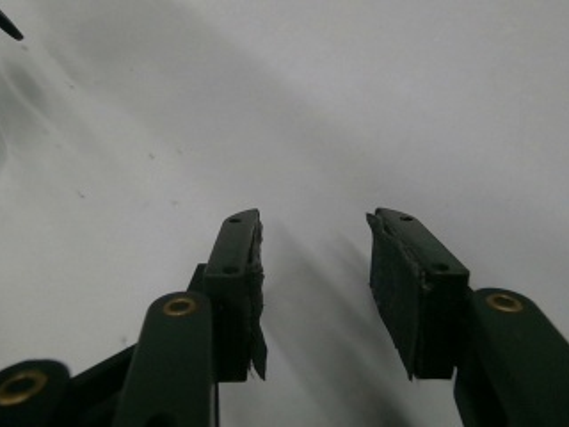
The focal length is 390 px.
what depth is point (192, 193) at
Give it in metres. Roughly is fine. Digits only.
0.13
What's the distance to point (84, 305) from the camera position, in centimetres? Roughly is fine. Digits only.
12
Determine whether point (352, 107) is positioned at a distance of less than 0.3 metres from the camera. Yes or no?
Yes.
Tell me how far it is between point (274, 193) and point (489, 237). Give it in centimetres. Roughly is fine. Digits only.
7
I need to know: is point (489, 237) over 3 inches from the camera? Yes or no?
Yes.
